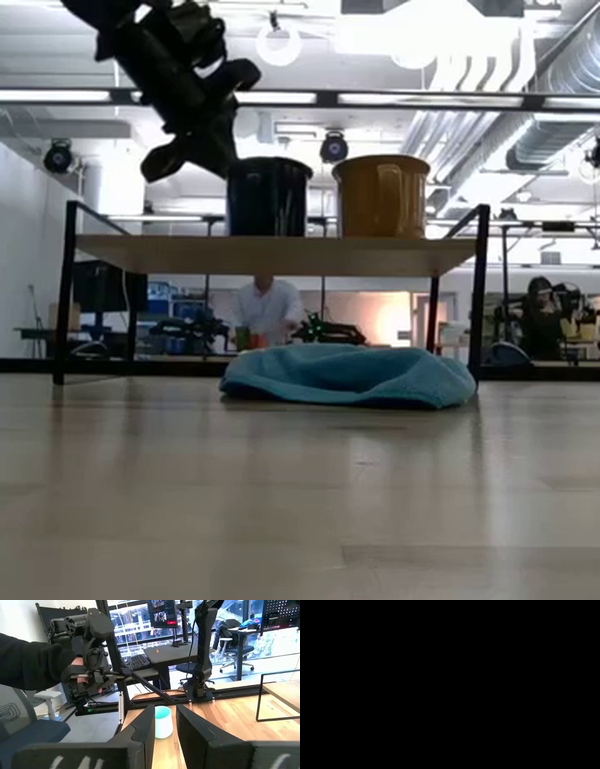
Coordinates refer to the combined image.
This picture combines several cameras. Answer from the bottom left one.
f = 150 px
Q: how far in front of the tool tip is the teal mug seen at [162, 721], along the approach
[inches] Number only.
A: 13.4
